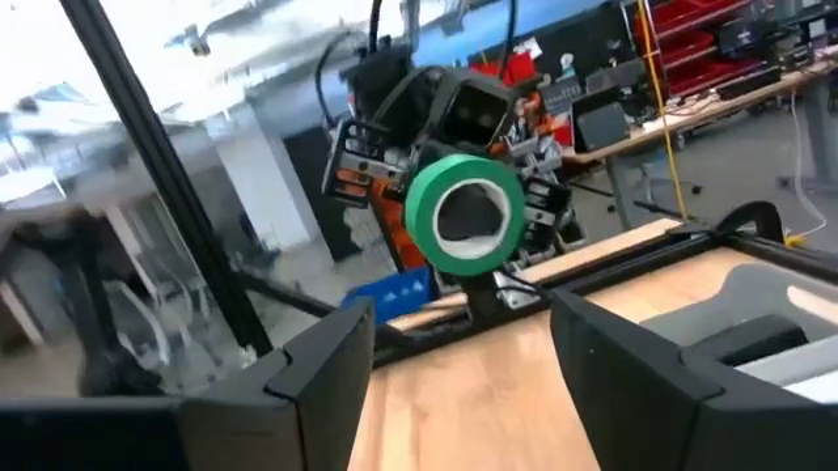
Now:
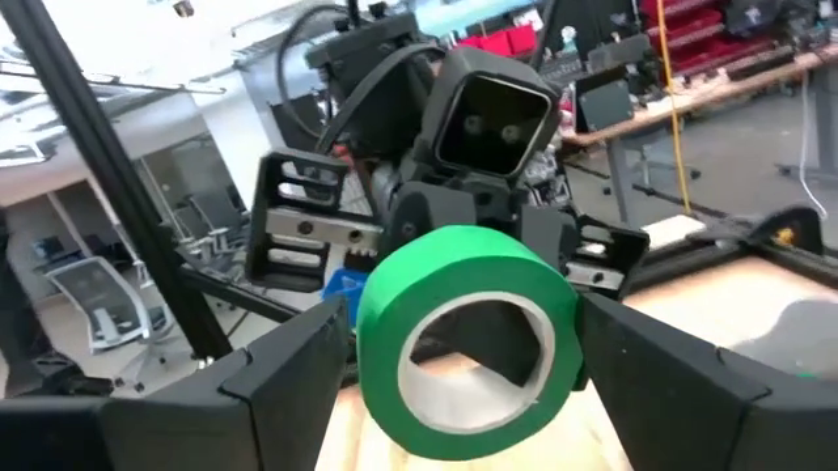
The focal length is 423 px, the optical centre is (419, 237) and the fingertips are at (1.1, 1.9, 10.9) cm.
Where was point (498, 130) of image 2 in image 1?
[478, 117]
